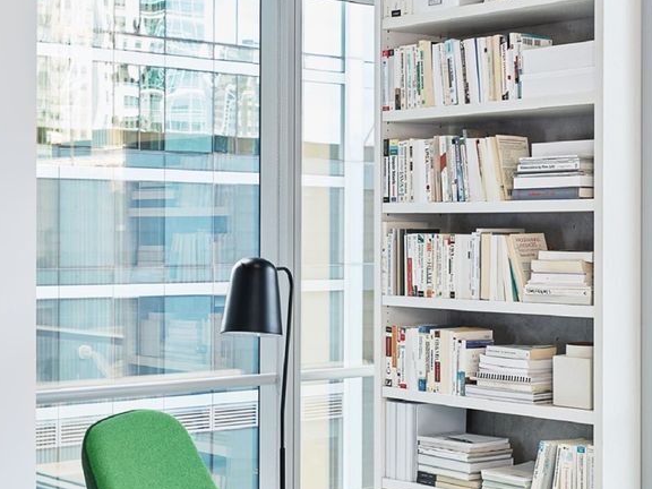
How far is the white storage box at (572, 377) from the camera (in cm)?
413.7
